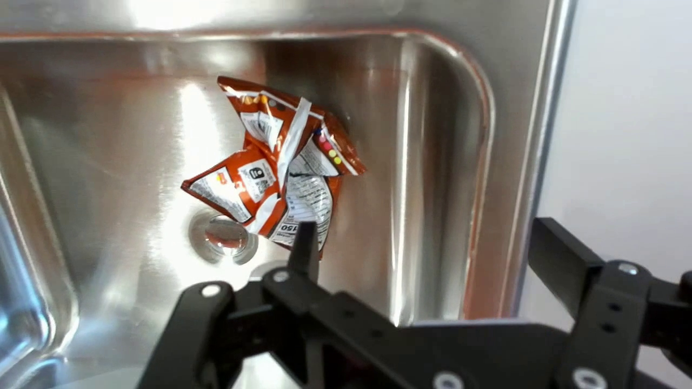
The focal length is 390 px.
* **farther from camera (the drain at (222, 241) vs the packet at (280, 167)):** drain
